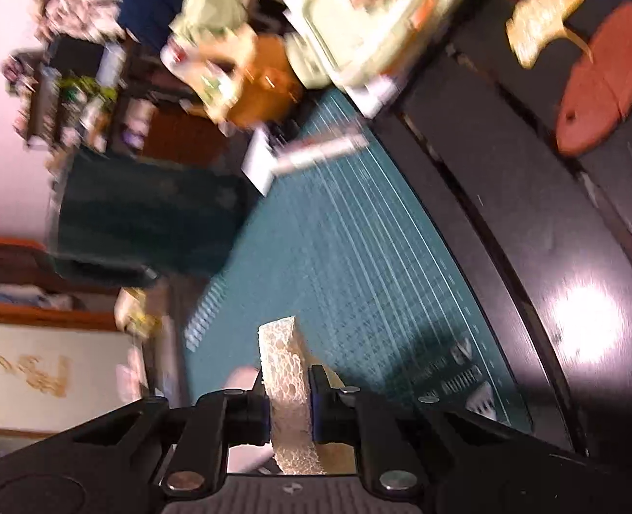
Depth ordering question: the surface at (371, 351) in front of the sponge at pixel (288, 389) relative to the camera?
Nope.
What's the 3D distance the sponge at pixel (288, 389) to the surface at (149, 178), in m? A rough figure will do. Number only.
0.35
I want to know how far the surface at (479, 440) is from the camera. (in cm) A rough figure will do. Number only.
7
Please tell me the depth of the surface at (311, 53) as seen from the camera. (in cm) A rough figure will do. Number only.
29
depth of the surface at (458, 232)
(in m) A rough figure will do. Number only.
0.18
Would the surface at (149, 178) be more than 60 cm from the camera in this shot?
Nope.
